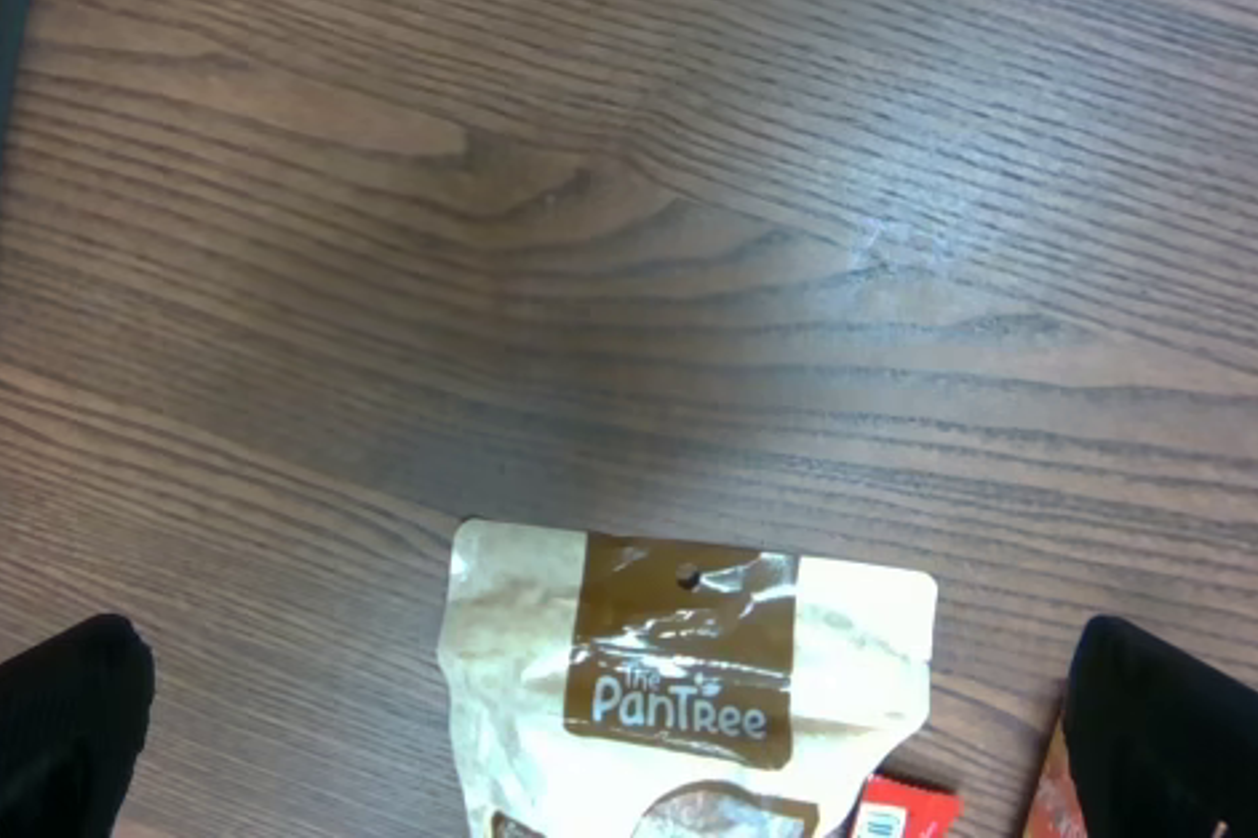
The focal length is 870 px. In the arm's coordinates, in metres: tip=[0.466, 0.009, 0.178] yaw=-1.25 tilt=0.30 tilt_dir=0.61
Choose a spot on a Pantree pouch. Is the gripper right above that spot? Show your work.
Pantree pouch: at (687, 679)
Spot straight below the gripper: (643, 372)
Gap right in the picture ≈ 0.016 m
Gap up in the picture ≈ -0.094 m
Picture right, in the arm's axes = (cos(yaw), sin(yaw)) = (cos(-1.25), sin(-1.25)) = (0.315, -0.949)
Picture up, in the arm's axes = (-sin(yaw), cos(yaw)) = (0.949, 0.315)
Move = gap right · picture right + gap up · picture up = 0.016 · (0.315, -0.949) + (-0.094) · (0.949, 0.315) = (-0.084, -0.045) m
Goal = tip + move = (0.466, 0.009) + (-0.084, -0.045) = (0.382, -0.036) m
Length of the move = √((-0.084)² + (-0.045)²) = 0.095 m
Lined up (within 0.02 m)? 0.095 ≥ 0.02, so no
